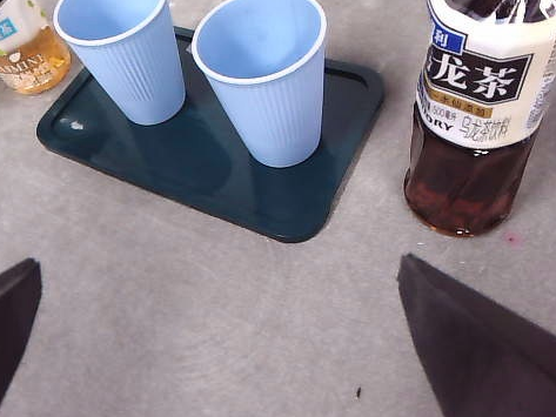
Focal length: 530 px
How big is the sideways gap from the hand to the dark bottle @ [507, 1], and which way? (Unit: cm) right by 10.9
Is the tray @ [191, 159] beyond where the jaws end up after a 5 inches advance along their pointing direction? yep
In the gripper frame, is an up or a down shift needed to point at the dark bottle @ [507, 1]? up
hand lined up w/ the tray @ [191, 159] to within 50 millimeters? nope
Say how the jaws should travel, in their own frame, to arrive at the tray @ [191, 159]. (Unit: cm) left by 2.3, down by 8.9 and forward by 28.3
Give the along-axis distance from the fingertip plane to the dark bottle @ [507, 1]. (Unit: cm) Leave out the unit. 10.6
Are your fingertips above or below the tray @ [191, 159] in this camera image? below
